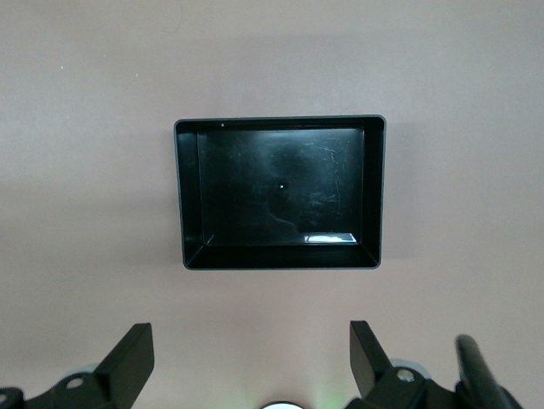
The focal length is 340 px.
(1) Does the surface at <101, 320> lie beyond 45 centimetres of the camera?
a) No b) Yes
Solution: b)
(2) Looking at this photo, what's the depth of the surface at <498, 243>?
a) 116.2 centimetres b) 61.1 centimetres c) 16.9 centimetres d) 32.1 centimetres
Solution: b)
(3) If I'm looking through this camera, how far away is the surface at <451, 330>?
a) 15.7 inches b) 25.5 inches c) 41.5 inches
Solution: b)
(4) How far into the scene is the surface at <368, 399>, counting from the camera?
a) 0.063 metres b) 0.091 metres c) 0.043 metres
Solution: b)
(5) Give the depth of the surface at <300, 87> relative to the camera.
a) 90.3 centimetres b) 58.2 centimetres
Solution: b)
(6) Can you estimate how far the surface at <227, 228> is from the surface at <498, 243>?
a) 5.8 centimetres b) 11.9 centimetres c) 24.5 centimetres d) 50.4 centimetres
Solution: d)
